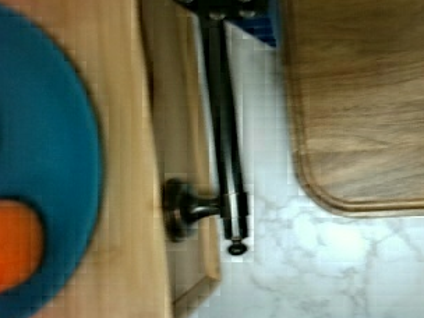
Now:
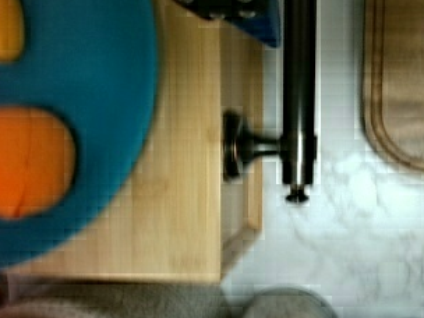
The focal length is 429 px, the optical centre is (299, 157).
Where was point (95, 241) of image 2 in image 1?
[64, 306]
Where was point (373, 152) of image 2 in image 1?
[308, 198]
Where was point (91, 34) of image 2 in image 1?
[48, 137]
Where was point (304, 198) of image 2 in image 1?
[245, 249]
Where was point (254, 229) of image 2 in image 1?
[211, 279]
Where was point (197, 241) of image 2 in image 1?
[148, 296]
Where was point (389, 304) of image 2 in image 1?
out of view
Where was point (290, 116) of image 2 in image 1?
[222, 181]
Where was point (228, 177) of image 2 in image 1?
[175, 238]
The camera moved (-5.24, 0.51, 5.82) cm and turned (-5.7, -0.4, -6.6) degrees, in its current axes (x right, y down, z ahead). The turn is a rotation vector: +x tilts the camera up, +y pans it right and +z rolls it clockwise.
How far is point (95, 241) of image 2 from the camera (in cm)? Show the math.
In image 1: (64, 306)
Lens distortion: small
Without the rotation = (64, 306) rotated by (5.7, 0.4, 6.6) degrees = (61, 233)
Shift in x = 61 - 95 = -34 px
Pixels from centre = 61 - 299 = -238 px
Depth = (focal length * move right - pixels from centre * move ahead) / shift = (429 * (-5.24) - (-238) * 5.82) / (-34) = (-2247.96 - (-1385.16)) / (-34) = -862.8 / (-34) = 25.4 cm
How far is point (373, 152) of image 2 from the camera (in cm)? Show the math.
In image 1: (308, 198)
Lens distortion: small
Without the rotation = (308, 198) rotated by (5.7, 0.4, 6.6) degrees = (309, 156)
Shift in x = 309 - 373 = -64 px
Pixels from centre = 309 - 299 = 10 px
Depth = (focal length * move right - pixels from centre * move ahead) / shift = (429 * (-5.24) - 10 * 5.82) / (-64) = (-2247.96 - 58.2) / (-64) = -2306.16 / (-64) = 36.0 cm
